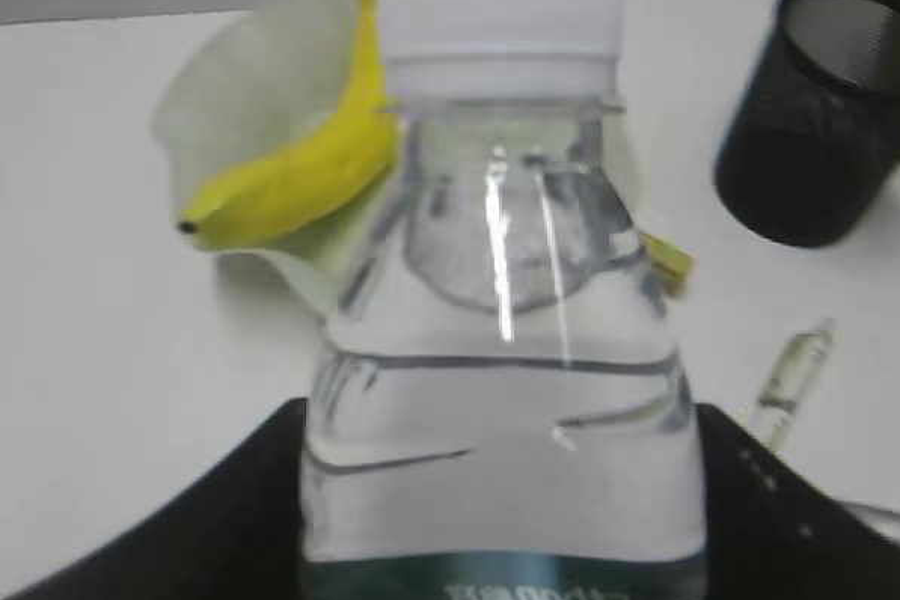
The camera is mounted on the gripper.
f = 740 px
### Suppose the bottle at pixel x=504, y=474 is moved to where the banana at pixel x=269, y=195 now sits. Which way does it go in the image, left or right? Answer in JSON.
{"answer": "left"}

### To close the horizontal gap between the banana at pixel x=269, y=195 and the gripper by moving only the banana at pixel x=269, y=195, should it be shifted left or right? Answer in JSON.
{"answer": "right"}

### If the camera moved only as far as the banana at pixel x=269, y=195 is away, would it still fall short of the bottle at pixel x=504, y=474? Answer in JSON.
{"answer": "no"}

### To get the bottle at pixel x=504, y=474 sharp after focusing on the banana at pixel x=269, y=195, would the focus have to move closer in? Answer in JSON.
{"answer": "yes"}

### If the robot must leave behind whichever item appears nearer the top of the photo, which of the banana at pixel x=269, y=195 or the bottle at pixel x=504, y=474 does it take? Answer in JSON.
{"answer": "the bottle"}

